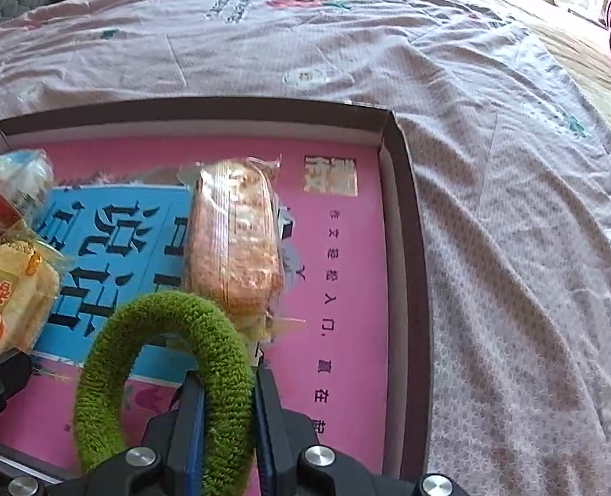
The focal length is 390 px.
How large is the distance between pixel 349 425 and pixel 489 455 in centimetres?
6.5

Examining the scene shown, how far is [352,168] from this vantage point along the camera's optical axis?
0.228 m

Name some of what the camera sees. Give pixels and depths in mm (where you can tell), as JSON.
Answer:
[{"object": "yellow rice cracker packet", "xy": [4, 309], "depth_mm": 129}, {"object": "pink patterned bedsheet", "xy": [548, 158], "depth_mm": 257}, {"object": "shallow box tray", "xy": [413, 247], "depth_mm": 171}, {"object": "orange wrapped biscuit pack", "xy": [235, 240], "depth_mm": 159}, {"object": "green fuzzy ring", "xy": [167, 383]}]

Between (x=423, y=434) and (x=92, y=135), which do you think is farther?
(x=92, y=135)

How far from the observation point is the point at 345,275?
0.600ft

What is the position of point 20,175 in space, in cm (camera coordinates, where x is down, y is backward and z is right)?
(-4.5, -16.7, -15.4)

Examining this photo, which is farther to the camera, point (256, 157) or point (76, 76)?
point (76, 76)

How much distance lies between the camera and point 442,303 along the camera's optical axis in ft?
0.590

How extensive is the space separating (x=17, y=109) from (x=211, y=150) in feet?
0.772

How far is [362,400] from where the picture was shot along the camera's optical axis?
0.476 feet

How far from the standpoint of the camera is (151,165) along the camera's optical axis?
228 millimetres

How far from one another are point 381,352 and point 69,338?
5.67 inches

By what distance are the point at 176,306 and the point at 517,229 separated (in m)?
0.197

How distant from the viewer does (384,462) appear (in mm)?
128

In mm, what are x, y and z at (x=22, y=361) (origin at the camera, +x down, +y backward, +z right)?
(46, -121, -115)

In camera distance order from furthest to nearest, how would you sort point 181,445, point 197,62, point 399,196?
point 197,62, point 399,196, point 181,445

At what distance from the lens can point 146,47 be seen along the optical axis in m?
0.342

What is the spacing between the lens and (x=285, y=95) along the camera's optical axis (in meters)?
0.274
